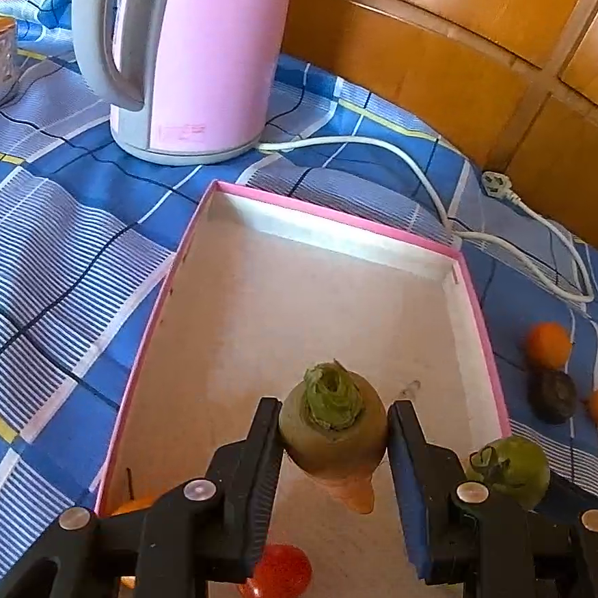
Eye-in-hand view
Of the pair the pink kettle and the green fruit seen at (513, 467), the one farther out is the pink kettle.
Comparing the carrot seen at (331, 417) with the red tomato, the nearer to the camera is the carrot.
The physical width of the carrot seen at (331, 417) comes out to 29 mm.
